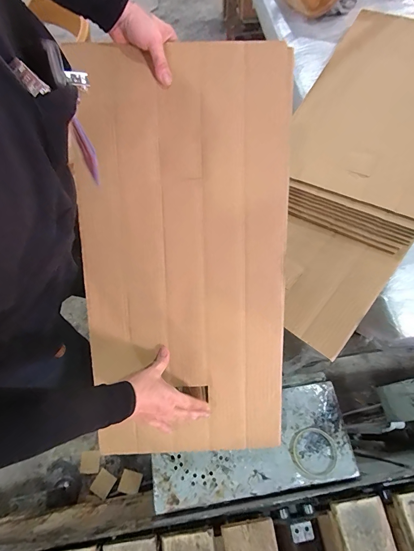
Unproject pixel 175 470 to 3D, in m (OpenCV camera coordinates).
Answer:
(-0.063, 0.388, 0.619)

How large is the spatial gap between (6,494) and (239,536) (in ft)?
3.244

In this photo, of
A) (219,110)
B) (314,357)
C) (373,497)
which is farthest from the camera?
(314,357)

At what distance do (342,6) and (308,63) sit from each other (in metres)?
0.320

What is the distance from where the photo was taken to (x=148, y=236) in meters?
0.552

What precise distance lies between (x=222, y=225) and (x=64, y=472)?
1.089m

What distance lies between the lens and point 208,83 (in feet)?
1.636

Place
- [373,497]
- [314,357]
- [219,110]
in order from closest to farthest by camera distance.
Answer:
[219,110] < [373,497] < [314,357]

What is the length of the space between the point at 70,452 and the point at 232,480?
78.0 centimetres

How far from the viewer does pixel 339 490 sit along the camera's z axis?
1.913 ft

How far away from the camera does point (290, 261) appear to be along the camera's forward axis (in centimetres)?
66.5

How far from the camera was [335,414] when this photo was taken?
25.88 inches

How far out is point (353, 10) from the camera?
1047 mm

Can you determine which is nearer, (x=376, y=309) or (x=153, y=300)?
(x=153, y=300)

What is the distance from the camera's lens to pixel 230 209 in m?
0.537

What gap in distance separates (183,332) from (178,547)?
35.9 centimetres

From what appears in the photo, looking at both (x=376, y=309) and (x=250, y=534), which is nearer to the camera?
(x=250, y=534)

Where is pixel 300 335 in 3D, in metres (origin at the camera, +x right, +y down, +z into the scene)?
(0.179, 0.115, 0.597)

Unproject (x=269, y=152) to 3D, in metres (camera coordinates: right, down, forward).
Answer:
(0.102, -0.201, 0.509)

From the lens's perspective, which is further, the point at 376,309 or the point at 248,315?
the point at 376,309

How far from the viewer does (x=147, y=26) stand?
17.51 inches

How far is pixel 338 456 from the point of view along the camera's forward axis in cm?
62.1

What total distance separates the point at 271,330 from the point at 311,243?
222mm
